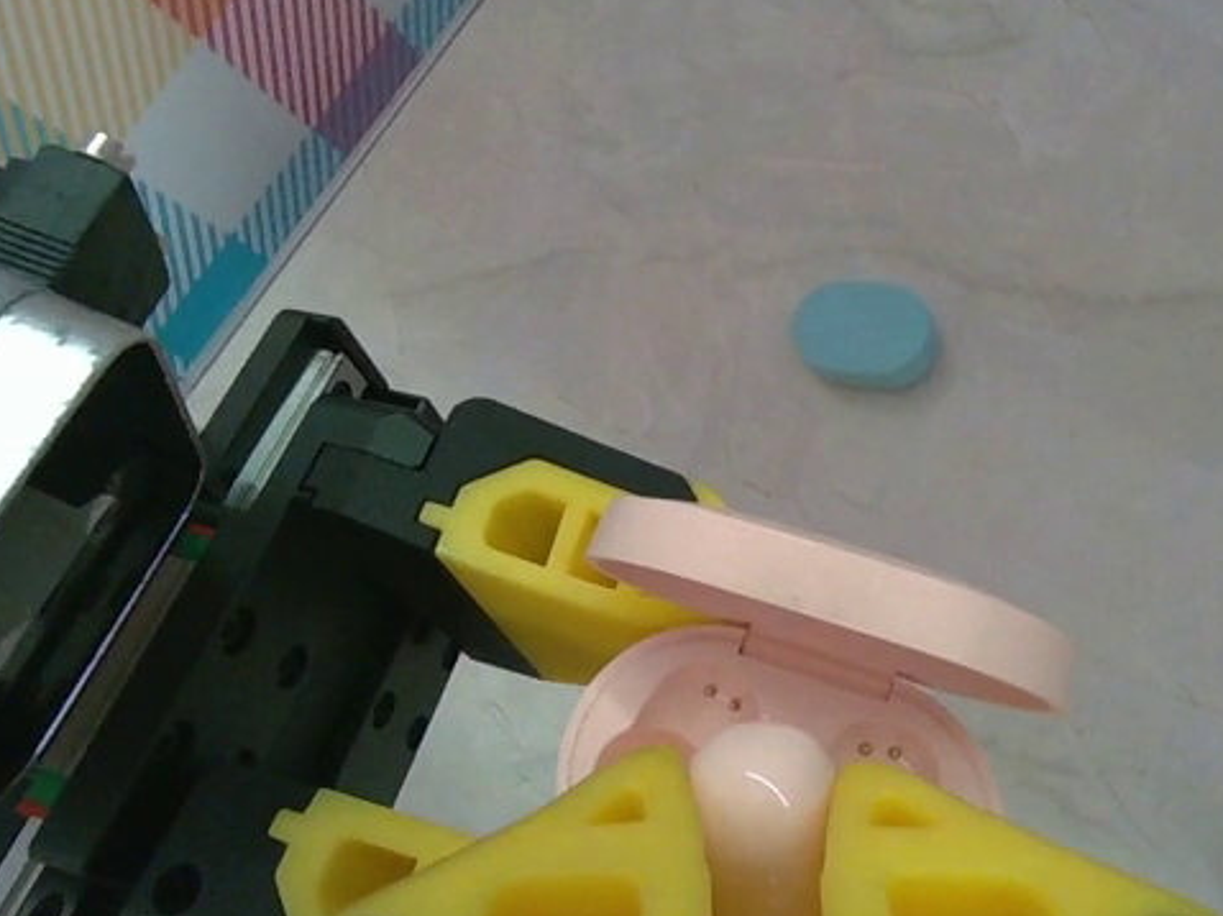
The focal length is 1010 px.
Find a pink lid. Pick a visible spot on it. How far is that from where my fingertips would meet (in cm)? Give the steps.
Where the fingertips would meet: at (766, 820), depth ≈ 9.3 cm
Pink lid: at (873, 615), depth ≈ 10.2 cm
Ahead = object depth - fingertip depth = 10.2 - 9.3 = 0.9 cm
Right of the fingertips ≈ 1.1 cm
Down from the fingertips ≈ -1.7 cm
Straight-line distance = sqrt(ahead^2 + right^2 + down^2) = sqrt(0.9^2 + 1.1^2 + (-1.7)^2) = 2.2 cm
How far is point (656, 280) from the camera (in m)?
0.49
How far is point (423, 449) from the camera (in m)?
0.15
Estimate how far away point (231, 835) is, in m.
0.12
